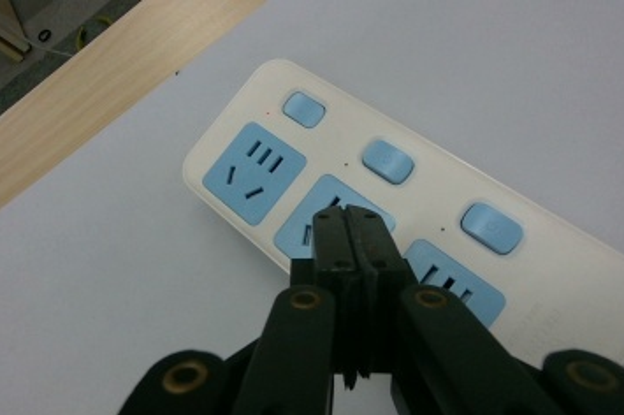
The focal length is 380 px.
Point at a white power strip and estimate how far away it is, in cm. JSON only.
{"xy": [297, 153], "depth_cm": 15.0}
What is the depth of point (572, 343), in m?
0.111
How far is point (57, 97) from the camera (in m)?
0.271
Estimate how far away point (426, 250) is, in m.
0.128
